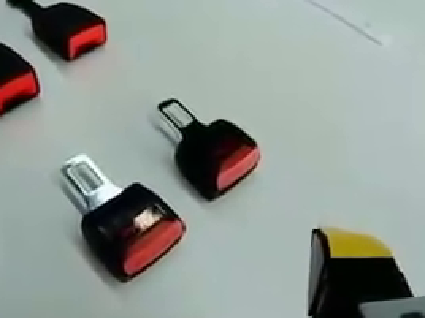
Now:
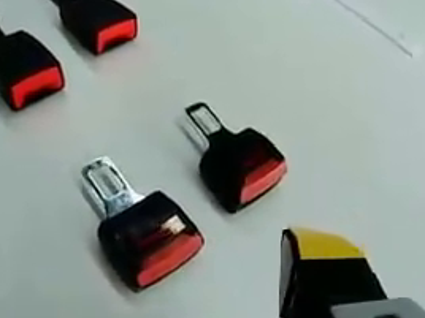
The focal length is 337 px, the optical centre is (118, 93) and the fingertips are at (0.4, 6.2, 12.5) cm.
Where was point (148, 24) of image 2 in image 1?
[114, 29]
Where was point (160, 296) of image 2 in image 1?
[147, 284]
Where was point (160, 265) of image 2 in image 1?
[144, 253]
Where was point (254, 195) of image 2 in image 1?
[231, 181]
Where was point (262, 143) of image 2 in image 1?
[234, 131]
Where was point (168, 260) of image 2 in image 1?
[152, 248]
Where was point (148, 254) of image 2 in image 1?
[132, 243]
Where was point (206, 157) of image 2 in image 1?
[181, 149]
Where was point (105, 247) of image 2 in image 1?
[89, 240]
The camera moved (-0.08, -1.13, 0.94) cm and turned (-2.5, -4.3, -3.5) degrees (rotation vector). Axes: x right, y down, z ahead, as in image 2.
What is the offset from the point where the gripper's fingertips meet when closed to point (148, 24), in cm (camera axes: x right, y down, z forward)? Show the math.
In image 1: (114, 29)
Lens distortion: too large to triangulate
Estimated depth: about 35.5 cm
Right of the camera = (x - centre x) * depth / focal length = (148 - 118) * 35.5 / 337 = 3.2 cm
Down from the camera = (y - centre y) * depth / focal length = (24 - 93) * 35.5 / 337 = -7.3 cm
From the fingertips = (right, down, depth) - fingertips = (3.2, -7.3, 35.5) - (0.4, 6.2, 12.5) = (2.8, -13.5, 23.0) cm
Between the fingers? no
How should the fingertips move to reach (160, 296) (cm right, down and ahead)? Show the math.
In image 1: (147, 284)
Lens distortion: too large to triangulate
Estimated depth: about 17.1 cm
Right of the camera: about 2.5 cm
Down from the camera: about 12.0 cm
From the fingertips = (right, down, depth) - fingertips = (2.5, 12.0, 17.1) - (0.4, 6.2, 12.5) = (2.1, 5.8, 4.6) cm
Between the fingers? no
